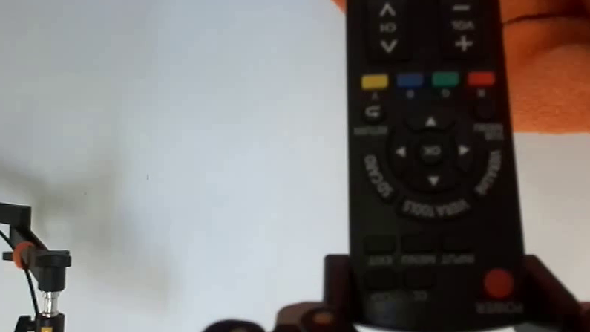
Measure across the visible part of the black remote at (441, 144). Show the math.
Real size ≈ 4.6 cm
Edge pixels: (348, 147), (512, 143)
Size in the image = sqrt((512 - 348)^2 + (147 - 143)^2) = 164 px
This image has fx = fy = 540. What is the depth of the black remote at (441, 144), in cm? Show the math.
Distance from the camera = focal length * real size / size in the image = 540 * 4.6 / 164 = 15.1 cm
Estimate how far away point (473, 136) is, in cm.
15.4
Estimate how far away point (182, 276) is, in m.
0.652
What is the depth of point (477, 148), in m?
0.153
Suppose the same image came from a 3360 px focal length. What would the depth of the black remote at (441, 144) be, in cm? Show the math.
Distance from the camera = focal length * real size / size in the image = 3360 * 4.6 / 164 = 94.2 cm
